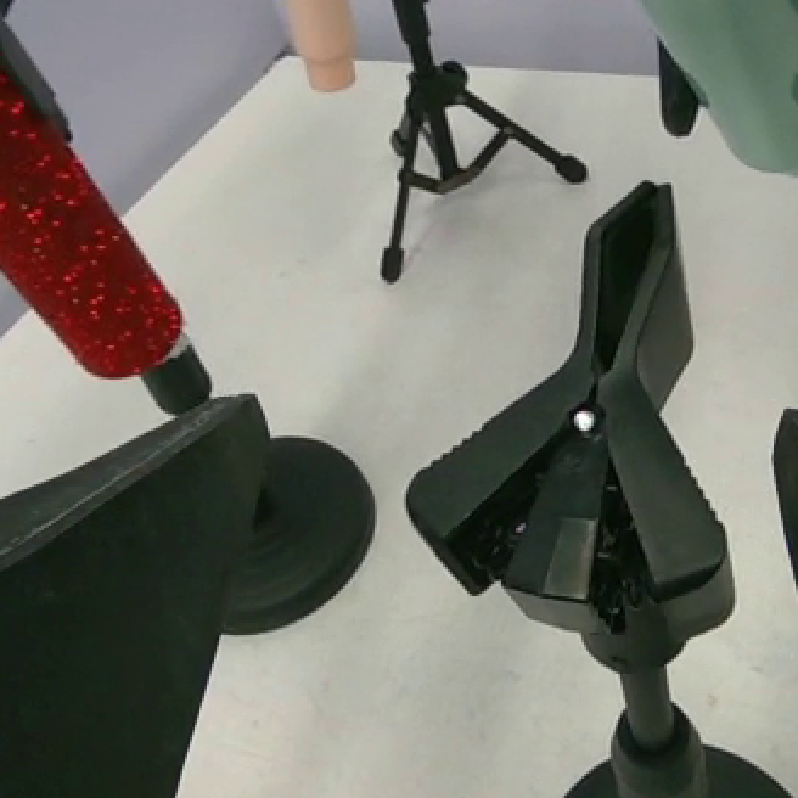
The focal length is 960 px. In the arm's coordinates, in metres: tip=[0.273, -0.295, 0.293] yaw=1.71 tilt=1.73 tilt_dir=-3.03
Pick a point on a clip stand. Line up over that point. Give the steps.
Clip stand: at (575, 504)
Spot straight below the gripper: (521, 459)
Offset right in the picture ≈ 0.008 m
Offset up in the picture ≈ -0.007 m
Picture right, in the arm's axes = (cos(yaw), sin(yaw)) = (cos(1.71), sin(1.71)) = (-0.139, 0.990)
Picture up, in the arm's axes = (-sin(yaw), cos(yaw)) = (-0.990, -0.139)
Move = offset right × picture right + offset up × picture up = 0.008 × (-0.139, 0.990) + (-0.007) × (-0.990, -0.139) = (0.006, 0.009) m
Goal = tip + move = (0.273, -0.295) + (0.006, 0.009) = (0.279, -0.286) m
Length of the move = √(0.006² + 0.009²) = 0.011 m
Already lined up (within 0.02 m)? 0.011 < 0.02, so yes
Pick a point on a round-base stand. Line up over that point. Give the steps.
Round-base stand: at (315, 521)
Spot straight below the gripper: (521, 459)
Offset right in the picture ≈ -0.150 m
Offset up in the picture ≈ 0.184 m, after correcting for the viewing angle (in raw pixels, the point is below the landing spot)
Picture right, in the arm's axes = (cos(yaw), sin(yaw)) = (cos(1.71), sin(1.71)) = (-0.139, 0.990)
Picture up, in the arm's axes = (-sin(yaw), cos(yaw)) = (-0.990, -0.139)
Move = offset right × picture right + offset up × picture up = -0.150 × (-0.139, 0.990) + 0.184 × (-0.990, -0.139) = (-0.161, -0.174) m
Goal = tip + move = (0.273, -0.295) + (-0.161, -0.174) = (0.112, -0.469) m
Length of the move = √((-0.161)² + (-0.174)²) = 0.237 m
Already lined up (within 0.02 m)? 0.237 ≥ 0.02, so no
